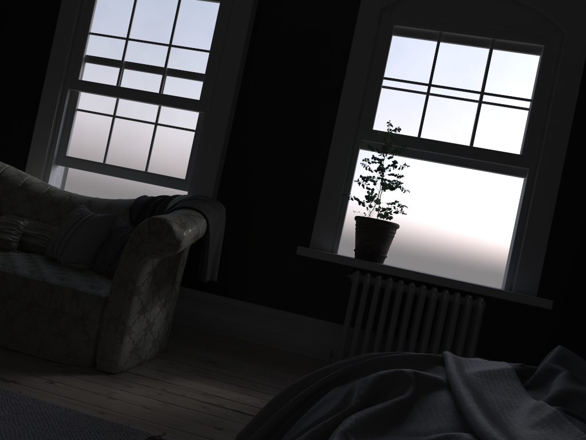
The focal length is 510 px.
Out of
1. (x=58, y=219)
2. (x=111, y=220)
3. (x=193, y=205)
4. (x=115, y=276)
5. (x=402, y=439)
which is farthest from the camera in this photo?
(x=58, y=219)

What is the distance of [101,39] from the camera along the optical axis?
187 inches

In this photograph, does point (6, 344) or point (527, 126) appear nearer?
point (6, 344)

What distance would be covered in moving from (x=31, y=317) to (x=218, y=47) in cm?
277

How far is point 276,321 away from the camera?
4.43 metres

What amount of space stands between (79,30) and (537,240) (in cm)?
445

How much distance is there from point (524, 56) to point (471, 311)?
2128mm

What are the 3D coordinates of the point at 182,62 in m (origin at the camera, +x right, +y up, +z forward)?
(-1.00, 1.52, 4.60)

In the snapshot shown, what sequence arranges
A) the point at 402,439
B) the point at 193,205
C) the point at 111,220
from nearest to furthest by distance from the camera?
the point at 402,439, the point at 193,205, the point at 111,220

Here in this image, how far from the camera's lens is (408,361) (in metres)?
1.65

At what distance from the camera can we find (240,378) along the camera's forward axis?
10.9ft

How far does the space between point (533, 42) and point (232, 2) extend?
258 centimetres

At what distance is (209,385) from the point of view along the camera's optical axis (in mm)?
3070

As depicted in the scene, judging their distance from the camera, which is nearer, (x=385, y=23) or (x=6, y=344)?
(x=6, y=344)

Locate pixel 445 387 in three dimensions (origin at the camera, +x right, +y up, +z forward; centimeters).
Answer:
(41, -43, 138)

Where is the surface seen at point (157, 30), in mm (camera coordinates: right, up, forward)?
(-1242, 1834, 4656)

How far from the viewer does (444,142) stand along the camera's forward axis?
418 cm

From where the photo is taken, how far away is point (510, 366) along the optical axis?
1559mm

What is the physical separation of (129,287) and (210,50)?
2553 millimetres

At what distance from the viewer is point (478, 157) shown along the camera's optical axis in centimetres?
413

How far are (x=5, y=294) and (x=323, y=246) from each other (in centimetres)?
234

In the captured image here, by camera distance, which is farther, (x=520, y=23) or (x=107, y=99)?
(x=107, y=99)

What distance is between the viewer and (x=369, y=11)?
4.29m
